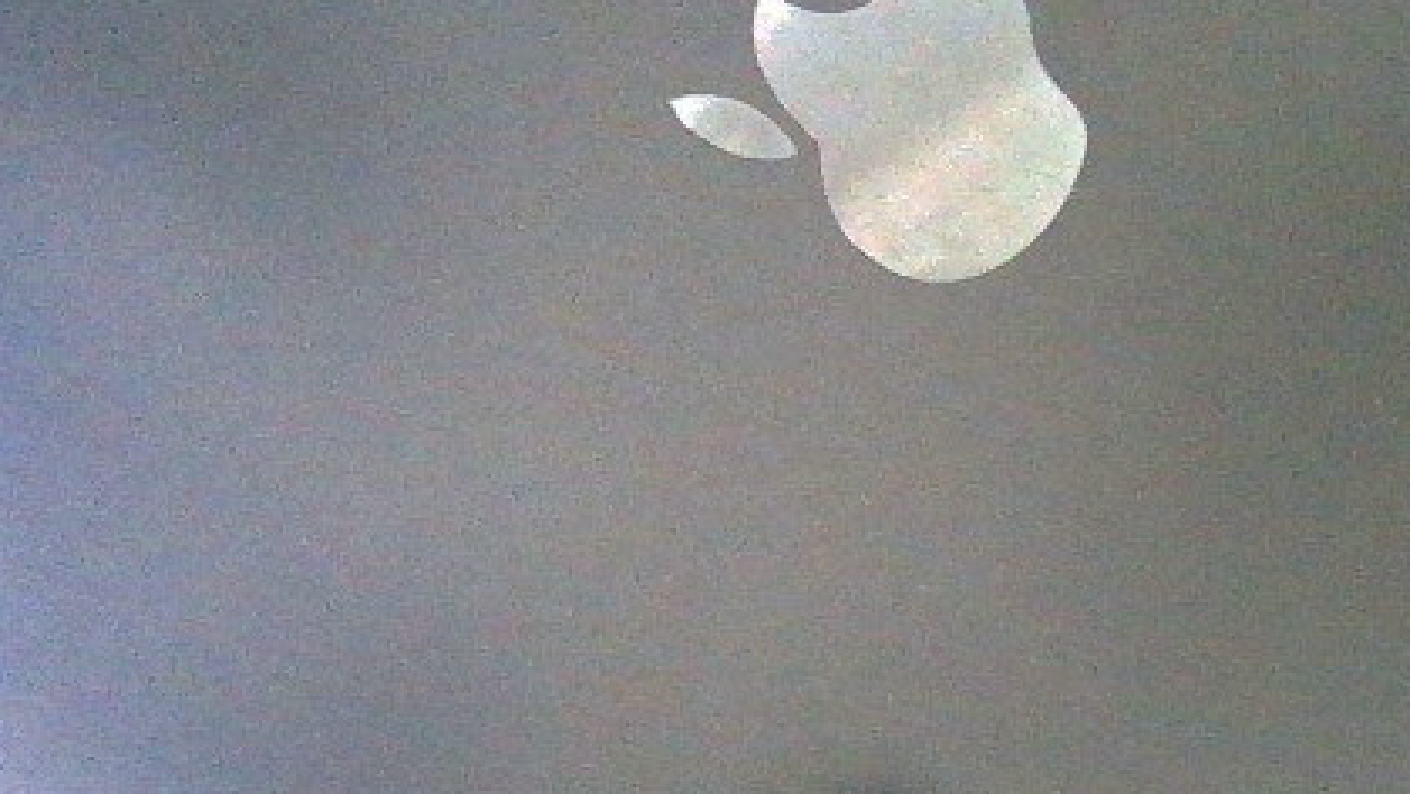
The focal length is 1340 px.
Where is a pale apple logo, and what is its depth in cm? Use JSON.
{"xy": [940, 126], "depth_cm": 11.5}
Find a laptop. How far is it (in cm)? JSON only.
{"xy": [550, 328], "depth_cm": 9.8}
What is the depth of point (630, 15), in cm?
10.3
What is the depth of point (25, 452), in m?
0.082
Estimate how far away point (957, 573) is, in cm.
11.0
